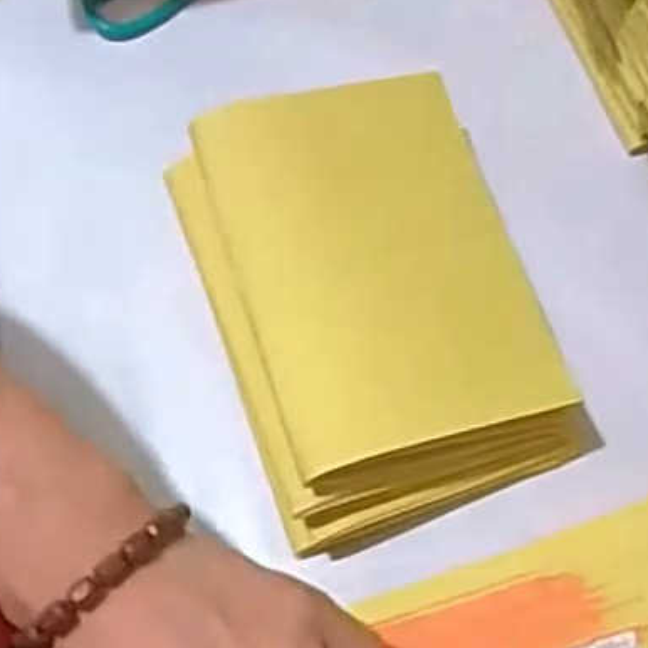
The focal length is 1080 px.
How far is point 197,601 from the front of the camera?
0.306 m

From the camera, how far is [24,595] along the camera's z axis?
30.5 centimetres

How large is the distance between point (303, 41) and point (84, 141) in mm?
129

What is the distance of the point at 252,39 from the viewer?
56.9 centimetres

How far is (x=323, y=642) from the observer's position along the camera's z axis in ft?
1.022

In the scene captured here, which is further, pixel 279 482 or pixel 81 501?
pixel 279 482

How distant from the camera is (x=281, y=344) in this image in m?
0.424

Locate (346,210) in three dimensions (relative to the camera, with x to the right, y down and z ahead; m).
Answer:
(0.009, -0.046, 0.439)

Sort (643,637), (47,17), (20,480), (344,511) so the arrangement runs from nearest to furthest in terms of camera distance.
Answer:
(20,480) → (643,637) → (344,511) → (47,17)

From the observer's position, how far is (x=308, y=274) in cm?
43.4

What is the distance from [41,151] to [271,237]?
200 millimetres

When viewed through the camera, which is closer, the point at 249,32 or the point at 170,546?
the point at 170,546

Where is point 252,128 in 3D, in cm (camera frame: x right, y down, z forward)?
(-2.9, -8.1, 44.7)

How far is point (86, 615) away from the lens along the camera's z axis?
0.302 metres

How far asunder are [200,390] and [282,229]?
21.7cm

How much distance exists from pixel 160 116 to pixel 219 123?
0.146 meters

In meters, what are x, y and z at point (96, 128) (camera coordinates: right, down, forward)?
(-0.121, -0.105, 0.581)

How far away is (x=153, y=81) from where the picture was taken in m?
0.580

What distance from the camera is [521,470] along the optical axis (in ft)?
1.420

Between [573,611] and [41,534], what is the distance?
181 mm

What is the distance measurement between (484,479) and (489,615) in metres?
0.069

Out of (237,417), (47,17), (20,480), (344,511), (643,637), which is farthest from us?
(237,417)

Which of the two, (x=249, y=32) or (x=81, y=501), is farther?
(x=249, y=32)
